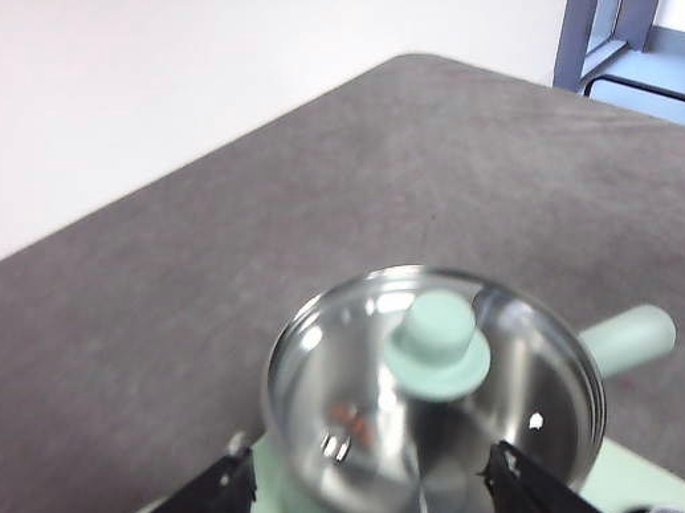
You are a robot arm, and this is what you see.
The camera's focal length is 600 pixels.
(1) Does the lid at (436, 347) appear on the right-hand side relative to the gripper? True or false?
Solution: true
